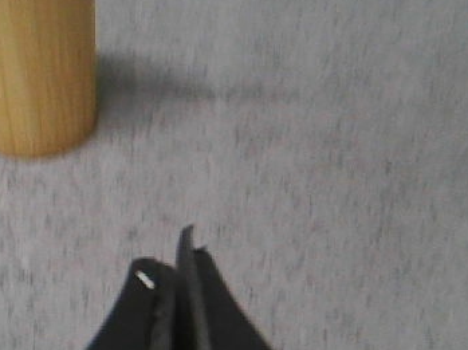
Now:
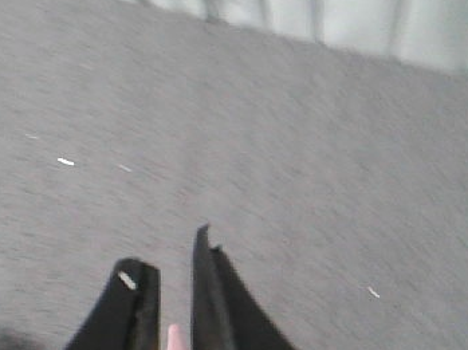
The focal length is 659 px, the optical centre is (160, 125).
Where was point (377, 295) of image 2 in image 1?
[149, 7]
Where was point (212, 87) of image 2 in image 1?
out of view
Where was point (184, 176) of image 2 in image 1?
out of view
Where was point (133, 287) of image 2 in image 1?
on the gripper
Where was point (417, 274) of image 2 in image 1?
out of view
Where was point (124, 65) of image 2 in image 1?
out of view
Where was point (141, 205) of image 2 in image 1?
out of view
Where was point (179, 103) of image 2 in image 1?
out of view
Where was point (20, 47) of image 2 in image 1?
out of view
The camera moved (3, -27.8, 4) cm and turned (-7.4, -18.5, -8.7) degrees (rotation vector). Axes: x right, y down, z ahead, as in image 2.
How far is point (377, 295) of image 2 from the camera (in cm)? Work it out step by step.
Same point in image 1: (149, 7)
Lens distortion: small
Without the rotation = (149, 7) rotated by (7.4, 18.5, 8.7) degrees = (398, -76)
Shift in y = -76 − 295 = -371 px
Pixels from centre = -76 − 125 = -201 px
Depth = (focal length × move down − pixels from centre × move ahead) ÷ shift = (659 × (-27.8) − (-201) × 4) ÷ (-371) = (-18320.2 − (-804)) ÷ (-371) = -17516.2 ÷ (-371) = 47.2 cm
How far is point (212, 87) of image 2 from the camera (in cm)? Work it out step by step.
Same point in image 1: out of view, so can't triangulate
Estimated depth ≈ 61.6 cm
